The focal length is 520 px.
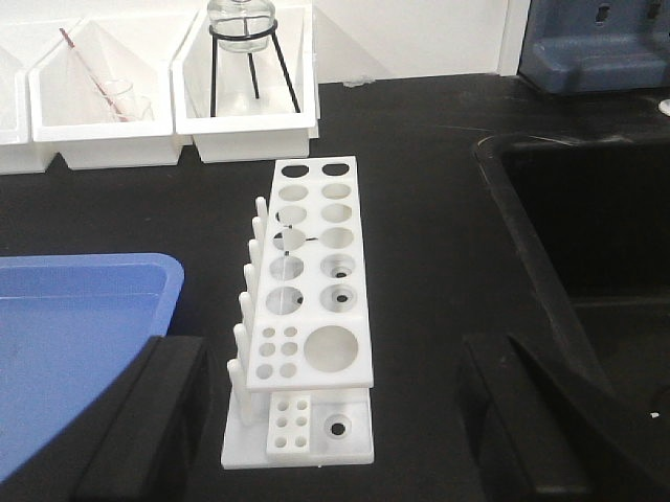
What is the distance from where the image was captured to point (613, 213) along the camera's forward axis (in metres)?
0.690

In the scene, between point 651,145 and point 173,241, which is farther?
point 651,145

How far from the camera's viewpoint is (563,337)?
40.8 centimetres

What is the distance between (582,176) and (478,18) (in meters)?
0.270

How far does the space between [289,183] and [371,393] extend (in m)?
0.174

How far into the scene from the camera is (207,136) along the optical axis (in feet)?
1.957

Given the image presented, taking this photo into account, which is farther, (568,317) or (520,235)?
(520,235)

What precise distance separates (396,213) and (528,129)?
0.783 feet

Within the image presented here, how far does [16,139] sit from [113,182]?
108 mm

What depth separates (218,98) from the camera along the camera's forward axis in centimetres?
72.1

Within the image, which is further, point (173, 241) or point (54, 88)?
point (54, 88)

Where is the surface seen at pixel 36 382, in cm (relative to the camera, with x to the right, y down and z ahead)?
(-22.8, 11.3, 39.8)

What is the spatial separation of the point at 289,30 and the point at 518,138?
1.131 ft

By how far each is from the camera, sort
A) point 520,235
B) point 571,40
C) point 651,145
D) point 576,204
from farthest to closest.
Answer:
point 571,40
point 576,204
point 651,145
point 520,235

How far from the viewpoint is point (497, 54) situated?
771mm

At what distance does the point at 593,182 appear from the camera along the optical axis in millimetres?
657

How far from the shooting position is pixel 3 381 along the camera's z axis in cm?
40.0

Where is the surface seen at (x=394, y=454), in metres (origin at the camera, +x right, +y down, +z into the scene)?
(0.039, 0.146, 0.344)

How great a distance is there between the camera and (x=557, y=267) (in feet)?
2.456

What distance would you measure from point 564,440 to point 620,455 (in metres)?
0.012

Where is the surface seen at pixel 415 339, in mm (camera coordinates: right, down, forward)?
(63, 84, 414)

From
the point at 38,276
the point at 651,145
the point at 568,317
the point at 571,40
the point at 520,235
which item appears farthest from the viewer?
the point at 571,40

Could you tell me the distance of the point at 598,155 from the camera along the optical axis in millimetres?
634
